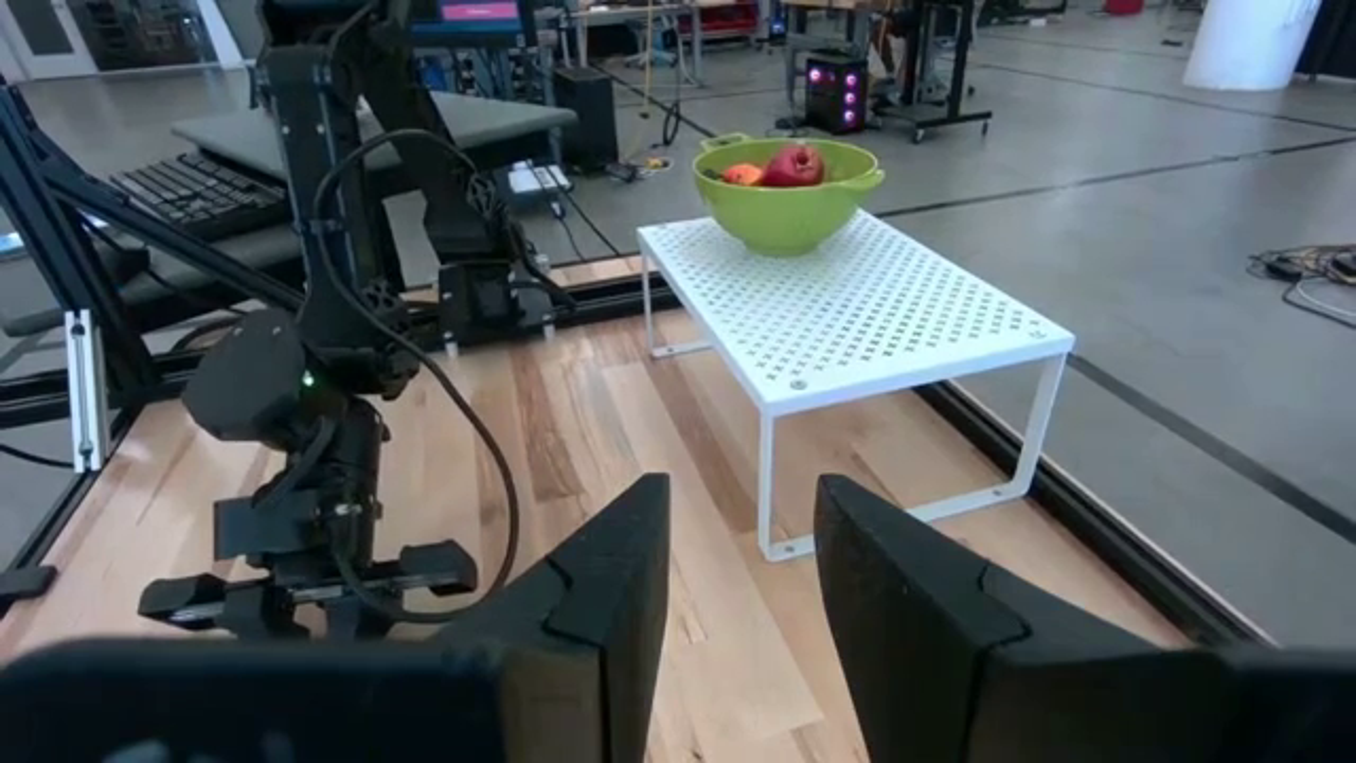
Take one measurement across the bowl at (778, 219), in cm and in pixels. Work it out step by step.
Physical size ≈ 12.5 cm
Edge pixels: (700, 191), (861, 201)
Size in pixels = sqrt((861 - 700)^2 + (201 - 191)^2) = 161 px
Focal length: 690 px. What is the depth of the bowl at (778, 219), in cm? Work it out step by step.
Distance from the camera = focal length * physical size / size in pixels = 690 * 12.5 / 161 = 53.6 cm
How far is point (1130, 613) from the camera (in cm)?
42.5
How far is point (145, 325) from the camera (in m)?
0.78
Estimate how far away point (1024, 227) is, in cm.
346.9
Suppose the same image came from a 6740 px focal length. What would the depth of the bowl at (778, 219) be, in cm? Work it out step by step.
Distance from the camera = focal length * physical size / size in pixels = 6740 * 12.5 / 161 = 523.3 cm
